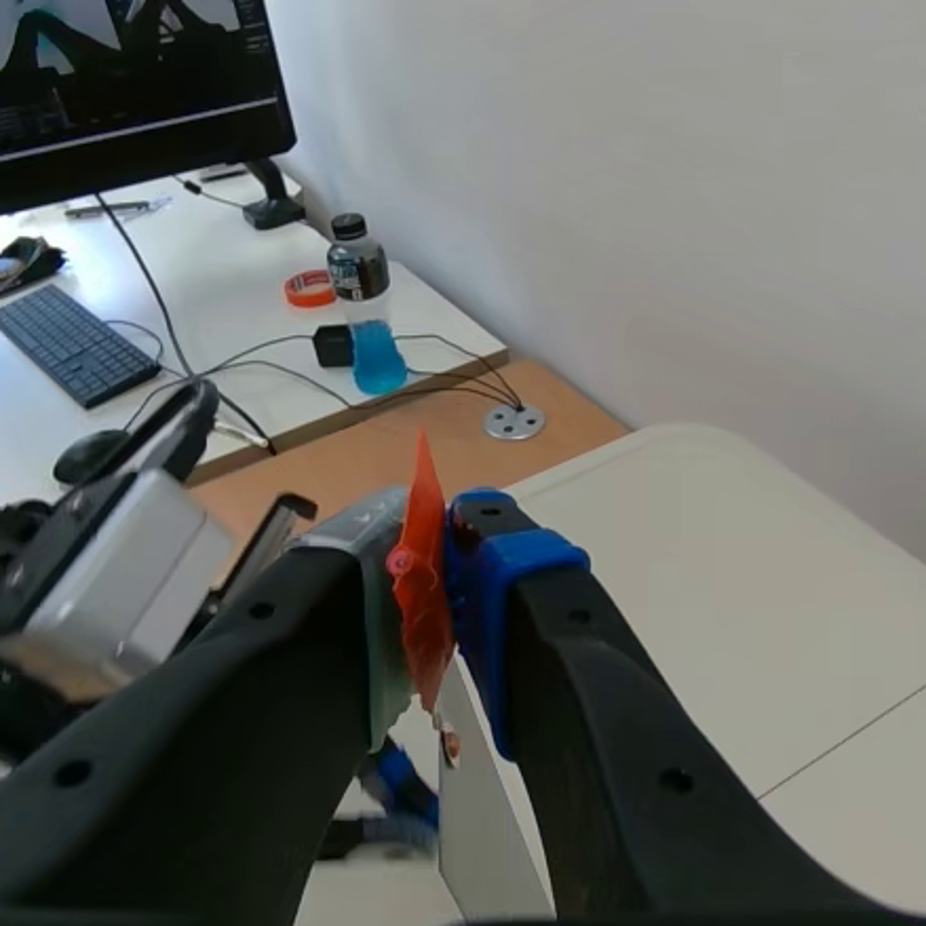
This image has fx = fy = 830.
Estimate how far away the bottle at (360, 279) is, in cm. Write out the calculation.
Physical size ≈ 22.5 cm
Endpoints: (346, 216), (387, 390)
Size in pixels = √((387 − 346)² + (390 − 216)²) = 179 px
Depth = focal length × physical size / size in pixels = 830 × 22.5 / 179 = 104.3 cm
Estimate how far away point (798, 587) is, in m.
0.50
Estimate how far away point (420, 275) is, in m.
1.35
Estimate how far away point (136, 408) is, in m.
1.08
